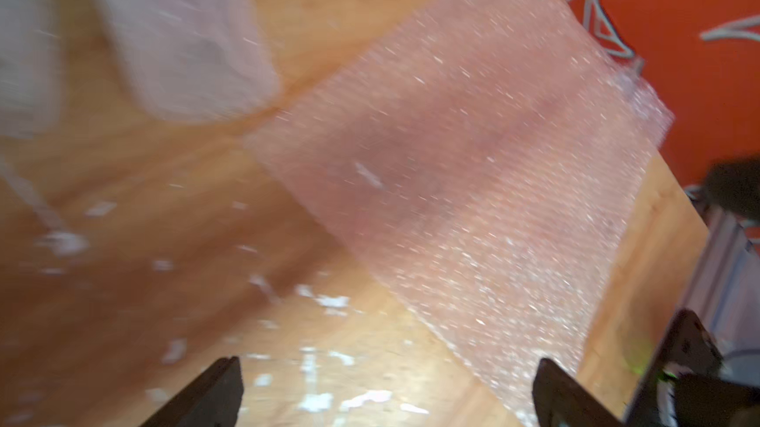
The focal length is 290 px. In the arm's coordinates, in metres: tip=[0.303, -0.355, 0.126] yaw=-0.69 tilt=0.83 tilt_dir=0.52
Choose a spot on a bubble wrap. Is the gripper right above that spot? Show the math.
Bubble wrap: pixel (466, 154)
Spot straight below the gripper: (328, 339)
Offset right in the image ≈ 0.117 m
Offset up in the image ≈ 0.141 m
Image right, in the arm's axes = (cos(yaw), sin(yaw)) = (cos(-0.69), sin(-0.69)) = (0.771, -0.637)
Image up, in the arm's axes = (-sin(yaw), cos(yaw)) = (0.637, 0.771)
Move = offset right × image right + offset up × image up = 0.117 × (0.771, -0.637) + 0.141 × (0.637, 0.771) = (0.180, 0.034) m
New position = tip + move = (0.303, -0.355) + (0.180, 0.034) = (0.483, -0.321) m
Length of the move = √(0.180² + 0.034²) = 0.183 m
Lined up (within 0.02 m)? 0.183 ≥ 0.02, so no
